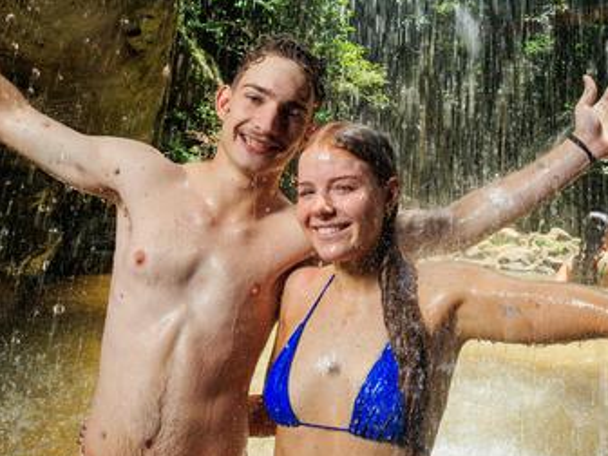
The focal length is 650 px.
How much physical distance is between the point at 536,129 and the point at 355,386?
17.9 meters

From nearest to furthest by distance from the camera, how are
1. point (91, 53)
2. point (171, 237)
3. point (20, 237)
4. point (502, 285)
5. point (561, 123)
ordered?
1. point (502, 285)
2. point (171, 237)
3. point (91, 53)
4. point (20, 237)
5. point (561, 123)

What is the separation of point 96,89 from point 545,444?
507 cm

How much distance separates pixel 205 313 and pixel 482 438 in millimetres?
3220

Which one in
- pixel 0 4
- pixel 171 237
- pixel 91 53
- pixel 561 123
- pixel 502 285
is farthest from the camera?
pixel 561 123

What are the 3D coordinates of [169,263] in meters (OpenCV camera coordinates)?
(-0.43, 0.11, 2.17)

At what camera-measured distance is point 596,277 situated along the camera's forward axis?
260 inches

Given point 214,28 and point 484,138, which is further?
point 484,138

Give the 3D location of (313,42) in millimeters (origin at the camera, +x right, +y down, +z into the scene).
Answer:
(217, -3615, 12619)

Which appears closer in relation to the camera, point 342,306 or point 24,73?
point 342,306

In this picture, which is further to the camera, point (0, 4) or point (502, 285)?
point (0, 4)

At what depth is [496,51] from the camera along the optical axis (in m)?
17.7

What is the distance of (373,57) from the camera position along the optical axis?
17.9 metres

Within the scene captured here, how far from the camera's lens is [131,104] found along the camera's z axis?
715cm

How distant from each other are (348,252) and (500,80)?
57.7 ft

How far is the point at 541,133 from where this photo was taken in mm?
17947

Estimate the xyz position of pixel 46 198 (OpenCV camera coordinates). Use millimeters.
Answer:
(-2874, -351, 7720)

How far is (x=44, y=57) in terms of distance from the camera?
5.67 metres

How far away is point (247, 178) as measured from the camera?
2247 mm

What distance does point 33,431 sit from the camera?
442cm

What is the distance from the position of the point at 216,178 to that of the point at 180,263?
31 centimetres

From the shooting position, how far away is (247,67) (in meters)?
2.24

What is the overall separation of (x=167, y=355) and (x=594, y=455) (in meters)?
3.31
